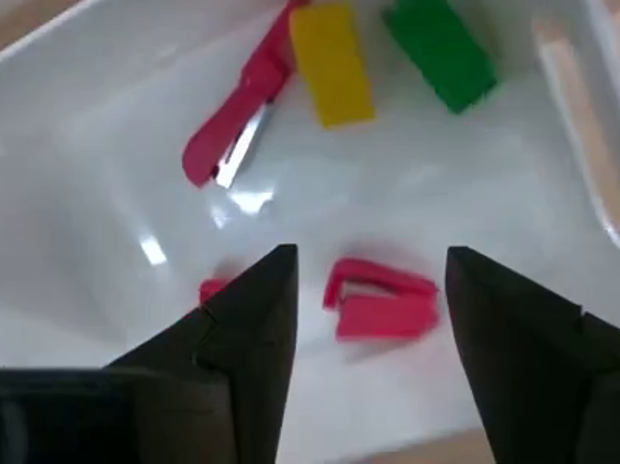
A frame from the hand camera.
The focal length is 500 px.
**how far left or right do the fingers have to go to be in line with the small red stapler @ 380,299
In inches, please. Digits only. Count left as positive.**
-0.3

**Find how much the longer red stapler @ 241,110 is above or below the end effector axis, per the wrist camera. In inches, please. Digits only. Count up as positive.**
+0.9

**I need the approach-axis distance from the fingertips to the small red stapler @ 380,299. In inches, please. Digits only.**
2.4

